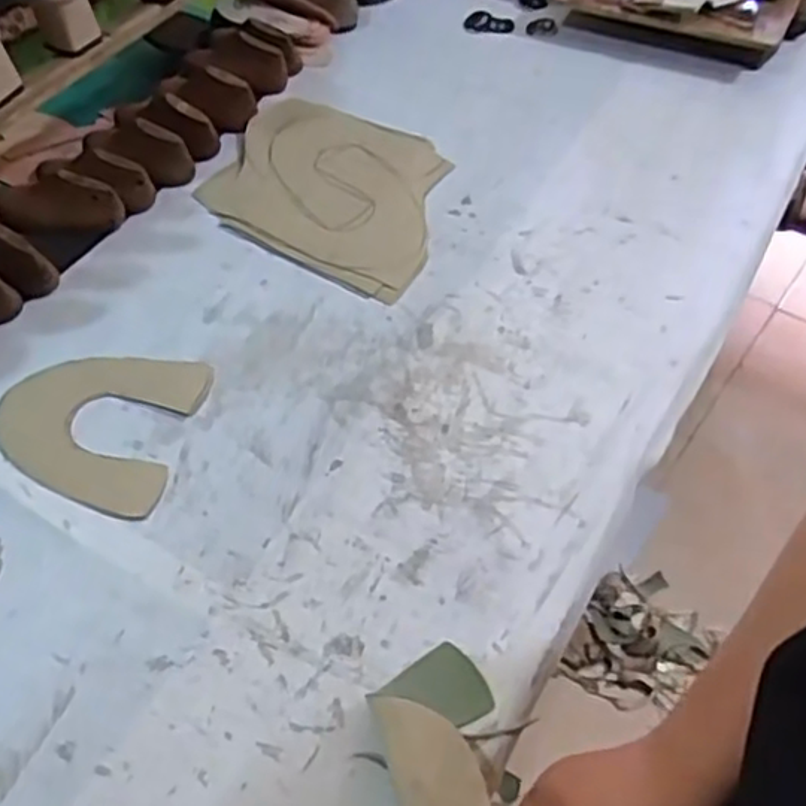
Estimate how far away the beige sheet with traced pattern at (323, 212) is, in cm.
86.8
